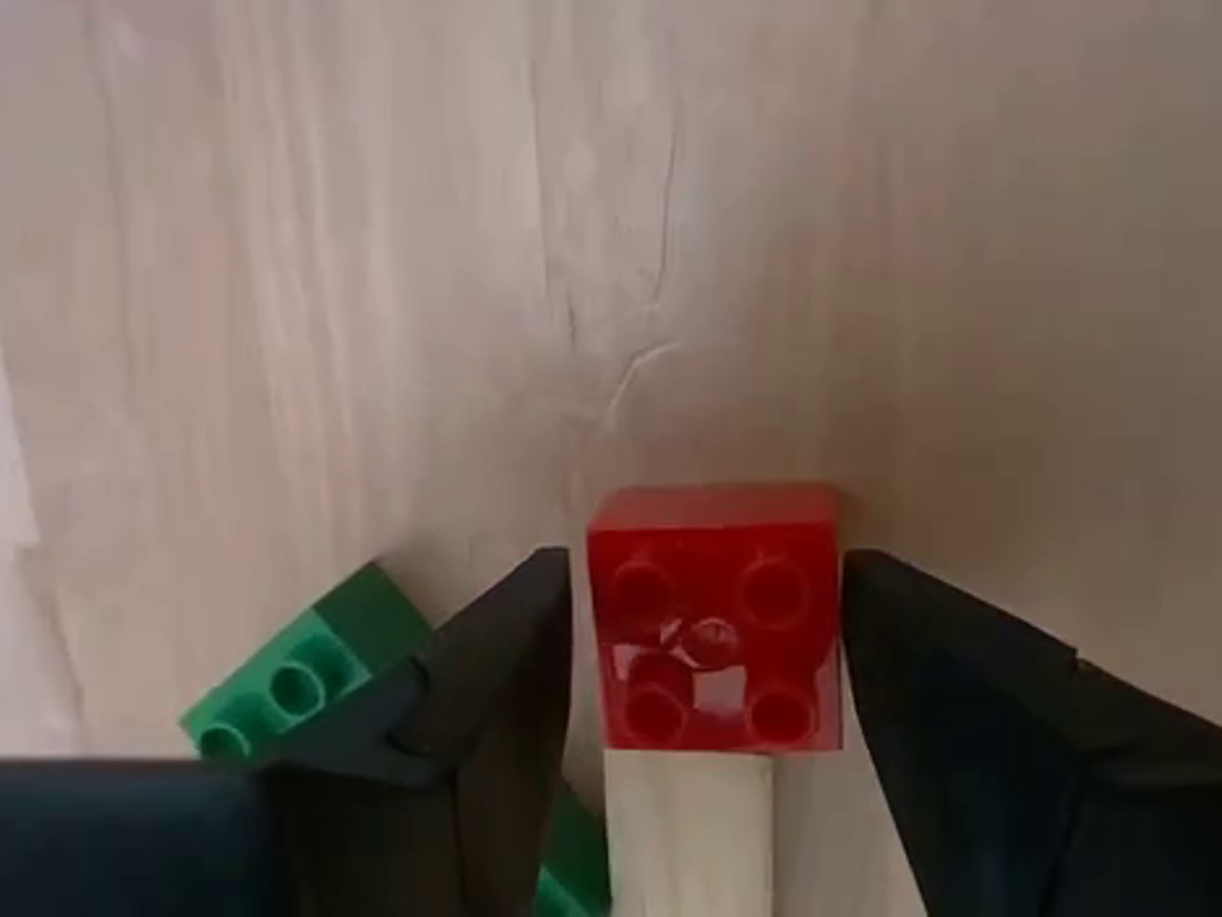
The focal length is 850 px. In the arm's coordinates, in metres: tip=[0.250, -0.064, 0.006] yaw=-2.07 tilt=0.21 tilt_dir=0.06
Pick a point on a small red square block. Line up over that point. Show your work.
Small red square block: at (716, 617)
Going straight down, the gripper lands at: (703, 602)
Gap right in the image ≈ 0.001 m
Gap up in the image ≈ 0.000 m
Image right, in the arm's axes = (cos(yaw), sin(yaw)) = (cos(-2.07), sin(-2.07)) = (-0.479, -0.878)
Image up, in the arm's axes = (-sin(yaw), cos(yaw)) = (0.878, -0.479)
Move = gap right * image right + gap up * image up = 0.001 * (-0.479, -0.878) + 0.000 * (0.878, -0.479) = (0.000, -0.001) m
Goal = tip + move = (0.250, -0.064) + (0.000, -0.001) = (0.250, -0.065) m
Length of the move = sqrt(0.000^2 + (-0.001)^2) = 0.001 m
Lined up before the move (within 0.02 m)? 0.001 < 0.02, so yes
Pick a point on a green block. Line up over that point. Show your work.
Green block: at (306, 683)
Going straight down, the gripper lands at: (703, 602)
Gap right in the image ≈ -0.058 m
Gap up in the image ≈ -0.015 m
Image right, in the arm's axes = (cos(yaw), sin(yaw)) = (cos(-2.07), sin(-2.07)) = (-0.479, -0.878)
Image up, in the arm's axes = (-sin(yaw), cos(yaw)) = (0.878, -0.479)
Move = gap right * image right + gap up * image up = -0.058 * (-0.479, -0.878) + (-0.015) * (0.878, -0.479) = (0.015, 0.058) m
Goal = tip + move = (0.250, -0.064) + (0.015, 0.058) = (0.265, -0.006) m
Length of the move = sqrt(0.015^2 + 0.058^2) = 0.060 m
Lined up before the move (within 0.02 m)? 0.060 >= 0.02, so no
